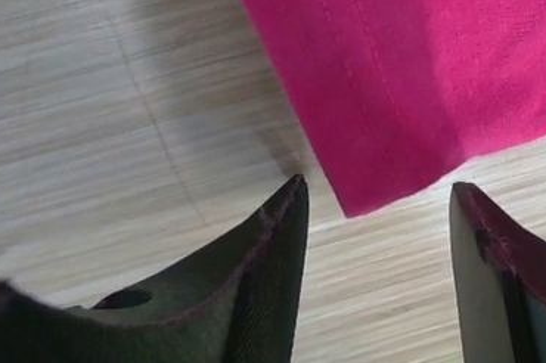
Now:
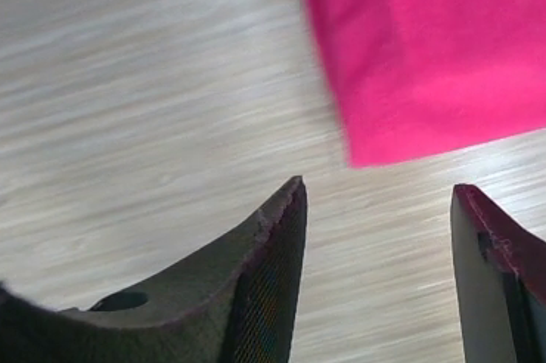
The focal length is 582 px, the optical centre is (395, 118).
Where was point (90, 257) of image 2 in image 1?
out of view
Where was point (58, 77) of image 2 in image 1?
out of view
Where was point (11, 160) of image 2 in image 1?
out of view
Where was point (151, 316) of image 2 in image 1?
on the gripper
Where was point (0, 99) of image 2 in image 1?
out of view
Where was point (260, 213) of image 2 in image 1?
on the gripper
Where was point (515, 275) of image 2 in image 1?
on the gripper
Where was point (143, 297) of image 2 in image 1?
on the gripper
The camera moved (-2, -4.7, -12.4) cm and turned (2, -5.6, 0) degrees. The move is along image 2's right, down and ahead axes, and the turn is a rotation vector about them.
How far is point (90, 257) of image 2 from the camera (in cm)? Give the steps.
In image 1: out of view, so can't triangulate
Depth by eye: about 23.7 cm
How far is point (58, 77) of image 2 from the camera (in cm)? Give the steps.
In image 1: out of view, so can't triangulate
Depth by eye: about 17.8 cm
